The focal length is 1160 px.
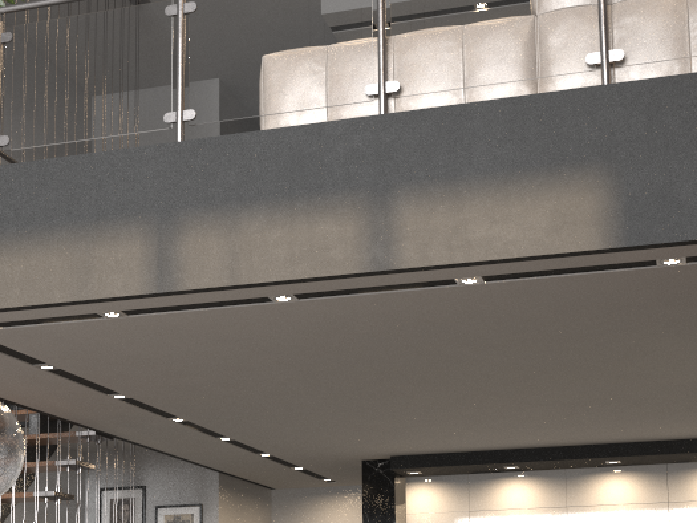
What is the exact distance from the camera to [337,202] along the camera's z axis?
4.40 m

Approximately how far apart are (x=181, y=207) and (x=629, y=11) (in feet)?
5.94

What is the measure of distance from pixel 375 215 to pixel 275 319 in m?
0.78

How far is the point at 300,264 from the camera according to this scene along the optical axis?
4.38m

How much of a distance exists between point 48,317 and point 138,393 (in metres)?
1.49

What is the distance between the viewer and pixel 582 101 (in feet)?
13.9

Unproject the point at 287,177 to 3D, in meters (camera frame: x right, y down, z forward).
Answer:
(-0.23, -0.31, 4.50)

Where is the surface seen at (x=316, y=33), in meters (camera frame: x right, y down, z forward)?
(-0.12, -0.86, 4.74)

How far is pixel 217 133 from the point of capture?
10.1 metres

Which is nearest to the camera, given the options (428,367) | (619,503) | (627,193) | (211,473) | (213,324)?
(627,193)

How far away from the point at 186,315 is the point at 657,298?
190cm

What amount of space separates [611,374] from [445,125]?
2149 mm

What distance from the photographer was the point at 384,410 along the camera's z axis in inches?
268

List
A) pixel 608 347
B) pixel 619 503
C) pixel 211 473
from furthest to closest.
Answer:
pixel 211 473, pixel 619 503, pixel 608 347

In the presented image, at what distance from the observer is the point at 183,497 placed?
30.2ft

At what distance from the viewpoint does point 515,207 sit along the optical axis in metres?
4.20

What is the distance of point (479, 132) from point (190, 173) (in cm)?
113

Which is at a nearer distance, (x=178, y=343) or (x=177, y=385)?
(x=178, y=343)

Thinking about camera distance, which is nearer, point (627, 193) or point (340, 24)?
point (627, 193)

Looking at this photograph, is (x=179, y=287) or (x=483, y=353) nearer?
(x=179, y=287)

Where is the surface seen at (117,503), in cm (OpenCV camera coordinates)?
(-188, 195, 932)

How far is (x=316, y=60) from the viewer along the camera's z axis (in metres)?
4.70

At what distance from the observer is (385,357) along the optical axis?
5544 millimetres
